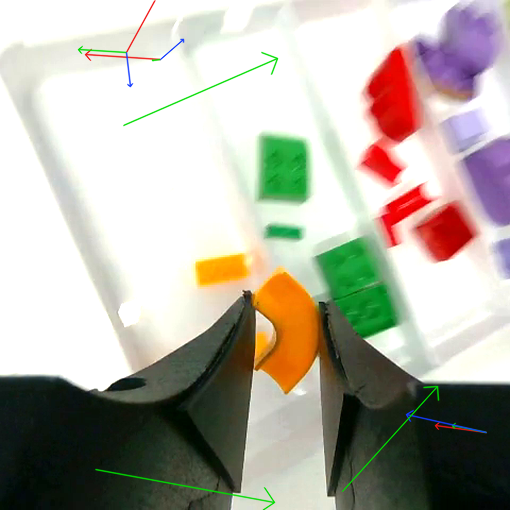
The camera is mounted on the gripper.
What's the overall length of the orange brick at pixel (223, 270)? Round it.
3 cm
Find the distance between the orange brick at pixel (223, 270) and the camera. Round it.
26 cm
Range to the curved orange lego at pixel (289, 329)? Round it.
14 cm
